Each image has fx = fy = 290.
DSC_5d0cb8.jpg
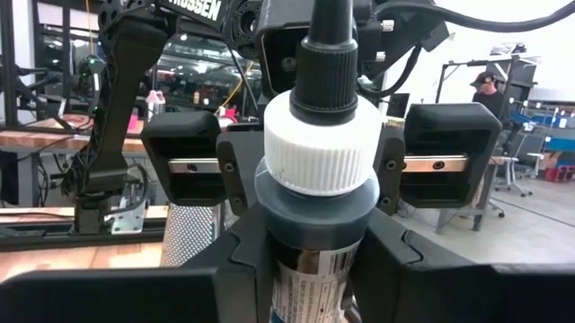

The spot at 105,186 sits 49.9 cm from the camera.
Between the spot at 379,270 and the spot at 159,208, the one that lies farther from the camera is the spot at 159,208.
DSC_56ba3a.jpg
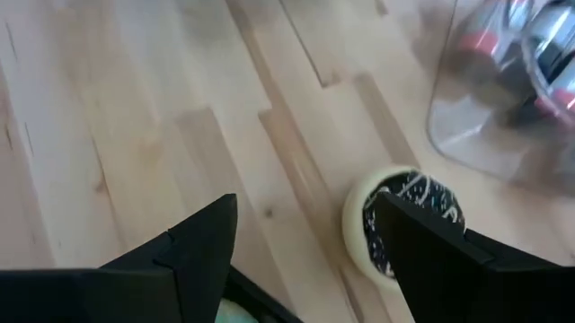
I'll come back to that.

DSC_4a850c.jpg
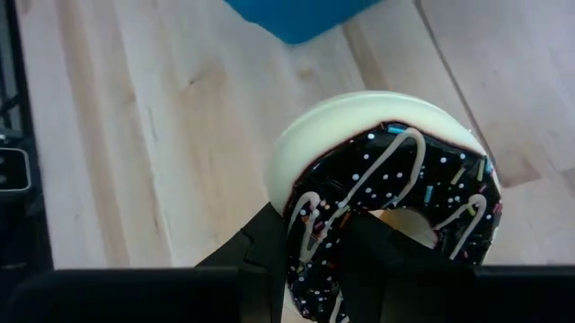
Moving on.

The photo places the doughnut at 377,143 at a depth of 7.1 cm.
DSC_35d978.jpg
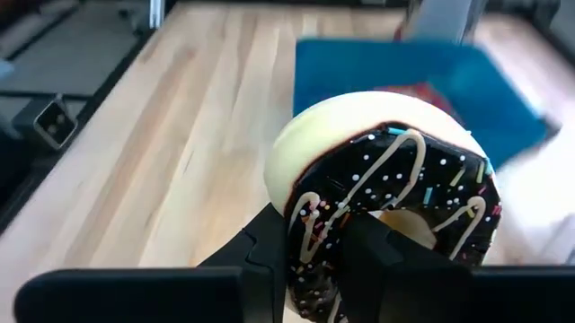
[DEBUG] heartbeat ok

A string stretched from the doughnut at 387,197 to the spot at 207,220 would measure 24.5 cm.
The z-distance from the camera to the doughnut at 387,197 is 7.5 cm.
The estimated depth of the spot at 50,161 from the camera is 33.2 cm.
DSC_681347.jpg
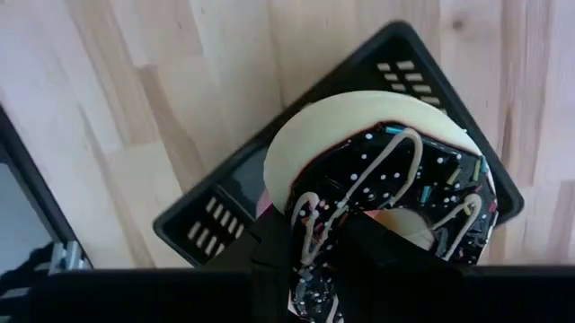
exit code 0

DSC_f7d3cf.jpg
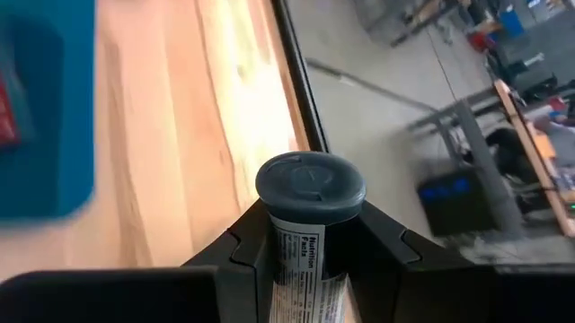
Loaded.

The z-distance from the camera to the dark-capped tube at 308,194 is 8.0 cm.
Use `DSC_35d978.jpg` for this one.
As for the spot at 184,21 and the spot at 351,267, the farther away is the spot at 184,21.
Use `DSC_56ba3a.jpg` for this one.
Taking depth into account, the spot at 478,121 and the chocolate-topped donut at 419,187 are 9.8 cm apart.
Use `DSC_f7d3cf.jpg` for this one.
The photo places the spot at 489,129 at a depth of 231.8 cm.
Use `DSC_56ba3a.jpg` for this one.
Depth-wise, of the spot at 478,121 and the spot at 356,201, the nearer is the spot at 356,201.
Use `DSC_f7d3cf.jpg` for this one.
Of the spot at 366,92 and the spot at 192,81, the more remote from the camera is the spot at 366,92.
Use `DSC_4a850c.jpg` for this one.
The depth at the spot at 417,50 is 16.8 cm.
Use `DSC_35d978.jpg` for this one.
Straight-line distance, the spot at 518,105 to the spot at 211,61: 42.2 cm.
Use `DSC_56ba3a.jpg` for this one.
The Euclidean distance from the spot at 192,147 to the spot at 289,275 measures 11.5 cm.
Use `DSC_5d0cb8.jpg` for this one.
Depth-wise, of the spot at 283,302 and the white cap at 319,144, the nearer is the white cap at 319,144.
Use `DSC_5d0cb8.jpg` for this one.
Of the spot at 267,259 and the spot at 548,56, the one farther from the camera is the spot at 548,56.
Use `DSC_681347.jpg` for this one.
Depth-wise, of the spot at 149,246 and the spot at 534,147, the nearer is the spot at 534,147.
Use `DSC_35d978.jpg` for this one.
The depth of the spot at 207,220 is 29.0 cm.
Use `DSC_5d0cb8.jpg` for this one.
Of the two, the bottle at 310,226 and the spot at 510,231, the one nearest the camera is the bottle at 310,226.
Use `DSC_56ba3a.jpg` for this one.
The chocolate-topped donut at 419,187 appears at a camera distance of 19.1 cm.
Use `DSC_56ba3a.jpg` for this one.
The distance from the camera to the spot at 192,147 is 21.6 cm.
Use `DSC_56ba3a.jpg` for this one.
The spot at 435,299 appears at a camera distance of 7.3 cm.
